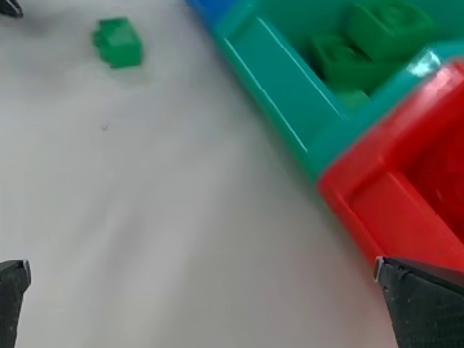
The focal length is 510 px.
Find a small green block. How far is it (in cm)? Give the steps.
Position in the image: (115, 39)
Edges: (113, 18), (121, 68)
Size in the image = sqrt((121 - 113)^2 + (68 - 18)^2) = 51 px
Actual size ≈ 3.1 cm
Depth = focal length * actual size / size in the image = 510 * 3.1 / 51 = 31.0 cm
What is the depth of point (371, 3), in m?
0.28
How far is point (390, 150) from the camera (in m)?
0.20
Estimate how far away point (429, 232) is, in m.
0.19
